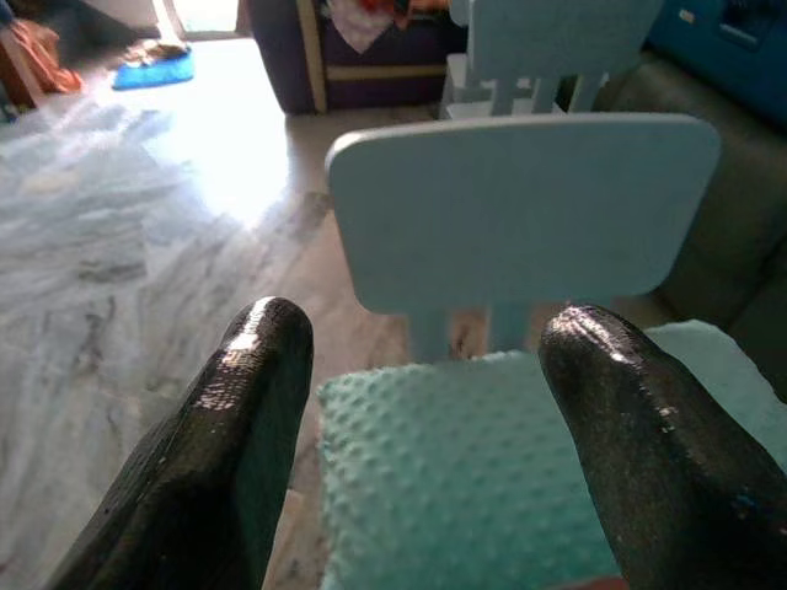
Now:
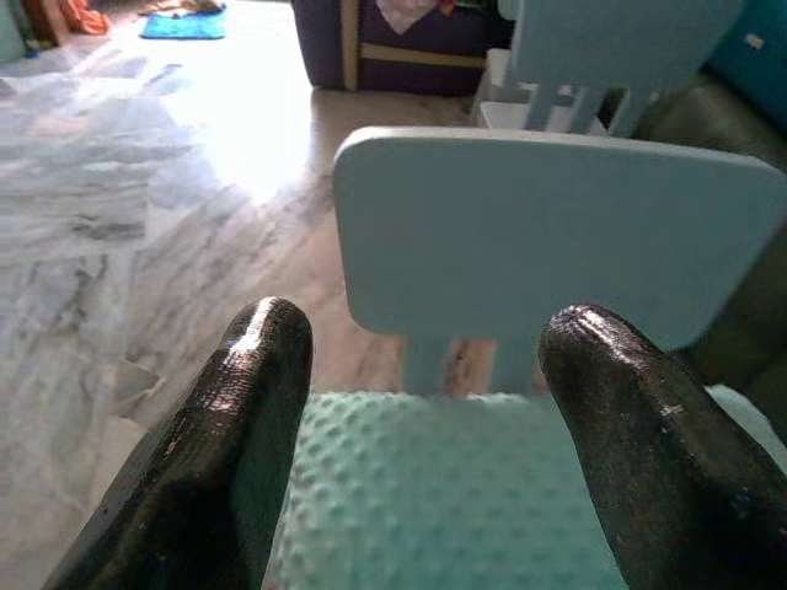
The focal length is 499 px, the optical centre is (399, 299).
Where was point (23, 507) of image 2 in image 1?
[71, 537]
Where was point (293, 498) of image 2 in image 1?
[331, 461]
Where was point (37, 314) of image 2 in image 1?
[55, 359]
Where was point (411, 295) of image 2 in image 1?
[408, 275]
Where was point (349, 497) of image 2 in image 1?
[380, 449]
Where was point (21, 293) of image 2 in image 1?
[37, 342]
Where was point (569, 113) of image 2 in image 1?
[530, 104]
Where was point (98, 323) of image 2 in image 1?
[115, 360]
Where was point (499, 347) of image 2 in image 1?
[493, 313]
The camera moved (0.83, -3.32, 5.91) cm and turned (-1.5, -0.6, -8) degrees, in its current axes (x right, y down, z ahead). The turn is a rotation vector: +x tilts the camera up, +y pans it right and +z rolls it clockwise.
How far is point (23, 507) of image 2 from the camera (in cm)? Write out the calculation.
In image 1: (71, 537)
Lens distortion: small
Corrected for the turn = (71, 537) rotated by (1.5, 0.6, 8) degrees = (53, 473)
Shift in y = 473 - 507 = -34 px
Pixels from centre = 473 - 299 = 174 px
Depth = (focal length × move down - pixels from centre × move ahead) / shift = (499 × (-3.32) - 174 × 5.91) / (-34) = (-1656.68 - 1028.34) / (-34) = -2685.02 / (-34) = 79.0 cm
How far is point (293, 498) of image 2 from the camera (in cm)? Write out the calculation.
In image 1: (331, 461)
Lens distortion: small
Corrected for the turn = (331, 461) rotated by (1.5, 0.6, 8) degrees = (316, 436)
Shift in y = 436 - 498 = -62 px
Pixels from centre = 436 - 299 = 137 px
Depth = (focal length × move down - pixels from centre × move ahead) / shift = (499 × (-3.32) - 137 × 5.91) / (-62) = (-1656.68 - 809.67) / (-62) = -2466.35 / (-62) = 39.8 cm
